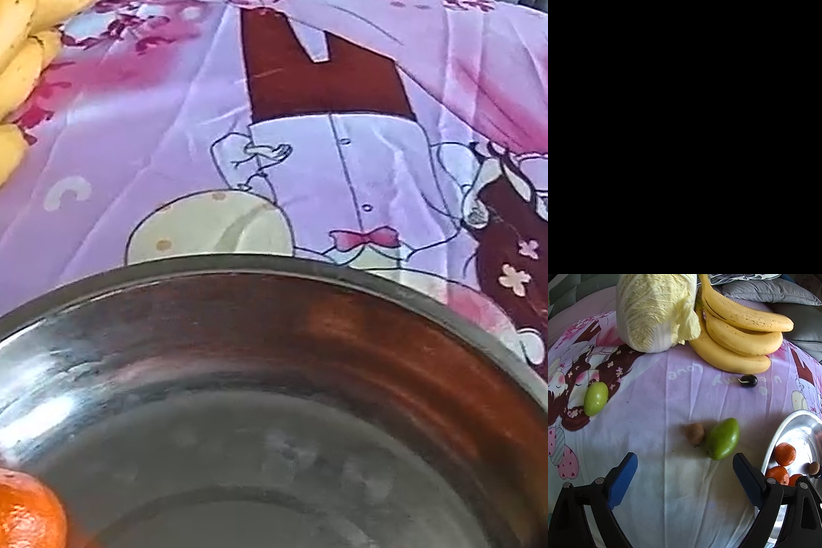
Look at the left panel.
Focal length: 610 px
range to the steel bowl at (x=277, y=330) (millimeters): 182
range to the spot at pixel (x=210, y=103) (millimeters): 276
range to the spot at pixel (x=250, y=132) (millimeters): 264
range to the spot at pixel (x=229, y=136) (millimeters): 262
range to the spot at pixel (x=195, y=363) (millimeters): 183
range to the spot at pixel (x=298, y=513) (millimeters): 166
